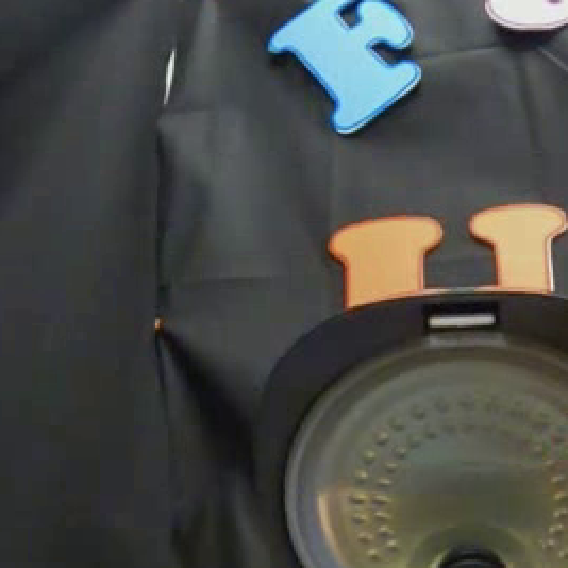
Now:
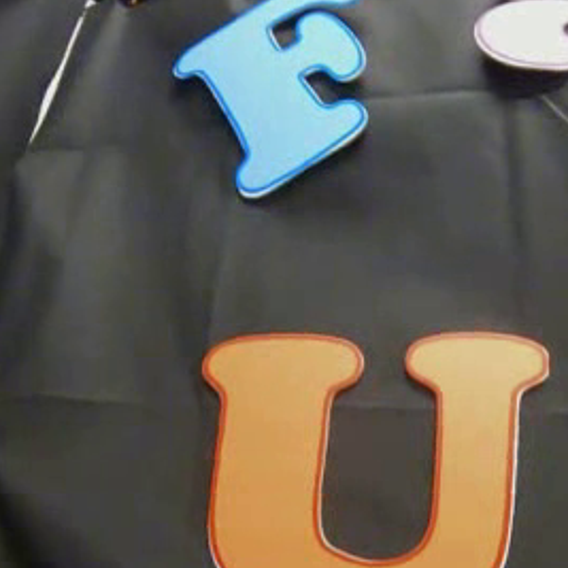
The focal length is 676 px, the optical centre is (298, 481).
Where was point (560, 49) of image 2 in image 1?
[547, 13]
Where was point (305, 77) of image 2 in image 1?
[370, 47]
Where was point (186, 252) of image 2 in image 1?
[304, 172]
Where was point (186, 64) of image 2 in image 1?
[277, 42]
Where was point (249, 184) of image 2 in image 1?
[342, 124]
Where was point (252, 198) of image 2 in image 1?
[345, 134]
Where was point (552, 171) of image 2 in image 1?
[552, 98]
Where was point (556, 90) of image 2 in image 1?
[548, 42]
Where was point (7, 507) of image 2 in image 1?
[190, 363]
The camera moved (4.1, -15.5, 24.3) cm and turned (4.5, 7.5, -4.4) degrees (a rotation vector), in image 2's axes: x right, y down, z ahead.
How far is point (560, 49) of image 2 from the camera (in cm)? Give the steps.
Same point in image 1: (547, 13)
Lens distortion: too large to triangulate
Estimated depth ≈ 48.3 cm
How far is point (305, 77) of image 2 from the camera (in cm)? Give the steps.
Same point in image 1: (370, 47)
Lens distortion: too large to triangulate
Estimated depth ≈ 59.2 cm
